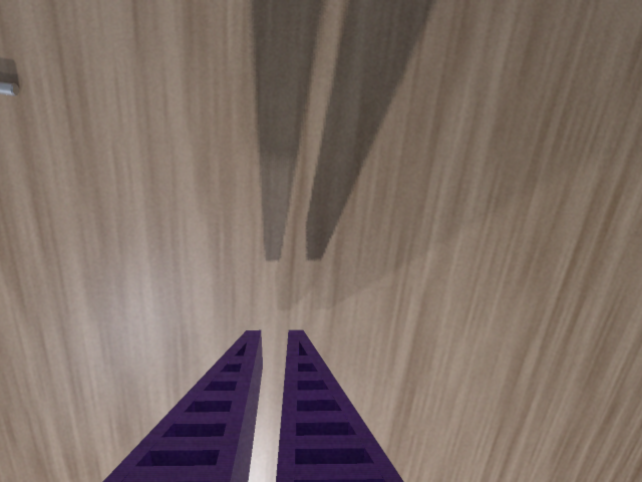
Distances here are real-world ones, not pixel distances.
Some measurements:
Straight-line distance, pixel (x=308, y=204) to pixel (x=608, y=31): 0.094 meters.
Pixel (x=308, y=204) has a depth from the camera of 0.133 meters.
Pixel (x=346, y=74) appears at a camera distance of 0.118 meters.
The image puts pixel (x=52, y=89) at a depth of 0.116 meters.
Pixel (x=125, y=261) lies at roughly 0.138 meters from the camera.
